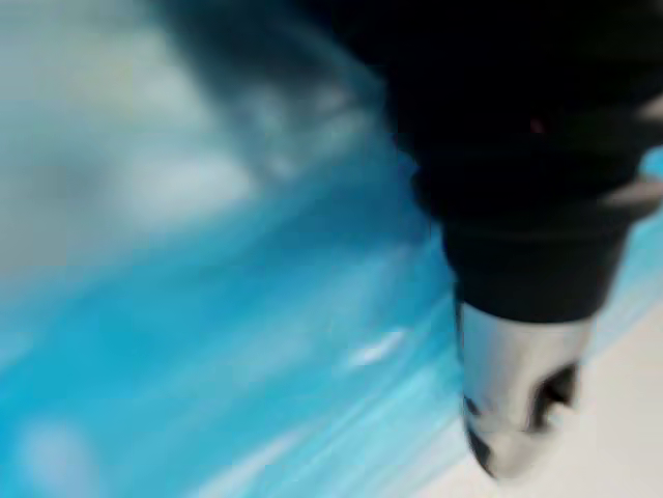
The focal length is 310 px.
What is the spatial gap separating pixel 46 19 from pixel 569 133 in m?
0.20

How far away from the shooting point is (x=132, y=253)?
0.10 m

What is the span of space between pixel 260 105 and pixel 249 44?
2.5cm

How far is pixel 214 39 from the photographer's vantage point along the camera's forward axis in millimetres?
94

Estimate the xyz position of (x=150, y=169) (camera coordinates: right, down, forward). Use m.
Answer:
(-0.057, -0.027, 0.095)

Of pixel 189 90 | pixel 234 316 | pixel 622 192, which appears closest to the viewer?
pixel 622 192

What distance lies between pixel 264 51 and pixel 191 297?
0.281ft

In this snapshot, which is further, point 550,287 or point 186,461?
point 186,461

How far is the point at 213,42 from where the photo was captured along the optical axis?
0.09 m

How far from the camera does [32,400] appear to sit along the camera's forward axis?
12.7 centimetres

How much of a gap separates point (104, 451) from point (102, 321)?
9.7 cm

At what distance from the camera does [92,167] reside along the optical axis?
99mm

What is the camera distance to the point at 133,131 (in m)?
0.10

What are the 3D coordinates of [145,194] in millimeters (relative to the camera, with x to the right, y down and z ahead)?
(-58, -19, 94)

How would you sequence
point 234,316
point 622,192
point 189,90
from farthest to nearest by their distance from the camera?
point 234,316, point 189,90, point 622,192

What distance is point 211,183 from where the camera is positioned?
0.11 metres

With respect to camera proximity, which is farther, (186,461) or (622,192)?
(186,461)

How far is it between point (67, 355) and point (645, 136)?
0.18 m

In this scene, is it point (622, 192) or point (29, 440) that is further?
point (29, 440)

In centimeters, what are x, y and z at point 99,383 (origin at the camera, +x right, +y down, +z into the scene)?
(-10.6, 5.5, 13.9)

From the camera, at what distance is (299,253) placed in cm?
14.6

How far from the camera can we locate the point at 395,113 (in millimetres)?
84

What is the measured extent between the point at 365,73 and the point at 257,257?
0.09 m
